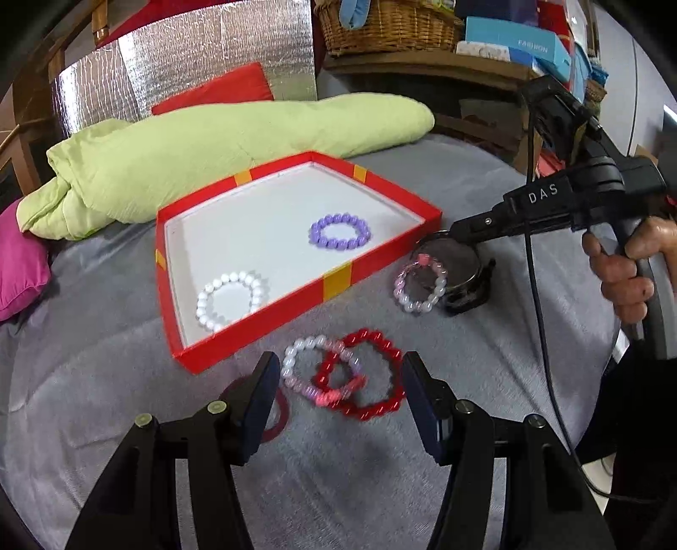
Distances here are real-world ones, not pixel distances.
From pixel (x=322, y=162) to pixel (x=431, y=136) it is 344 mm.
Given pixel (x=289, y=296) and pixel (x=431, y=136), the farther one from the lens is pixel (x=431, y=136).
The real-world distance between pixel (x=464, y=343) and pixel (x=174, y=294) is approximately 261 mm.
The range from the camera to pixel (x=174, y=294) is 219 mm.
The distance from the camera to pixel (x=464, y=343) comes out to 174 mm.
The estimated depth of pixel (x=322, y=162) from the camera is 376 mm.
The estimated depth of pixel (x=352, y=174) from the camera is 331 mm.
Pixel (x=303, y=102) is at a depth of 393 mm.
